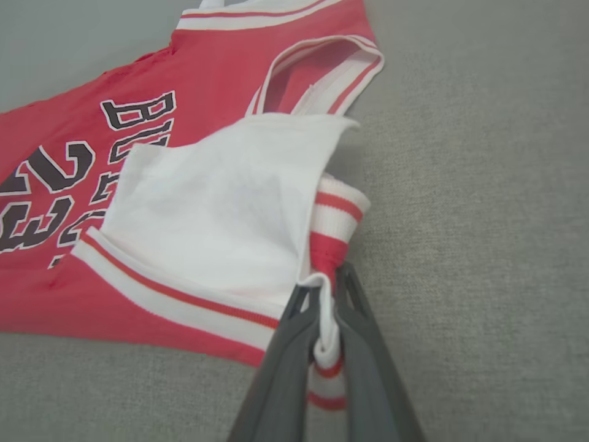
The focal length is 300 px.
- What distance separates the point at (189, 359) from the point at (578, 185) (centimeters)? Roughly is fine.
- About 17 cm.
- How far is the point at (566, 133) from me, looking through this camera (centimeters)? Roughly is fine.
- About 12 cm.
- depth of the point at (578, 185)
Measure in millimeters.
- About 105 mm.
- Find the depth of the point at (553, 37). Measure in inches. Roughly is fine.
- About 6 in.
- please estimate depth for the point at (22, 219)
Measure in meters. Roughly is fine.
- About 0.23 m.
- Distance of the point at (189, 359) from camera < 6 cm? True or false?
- False.
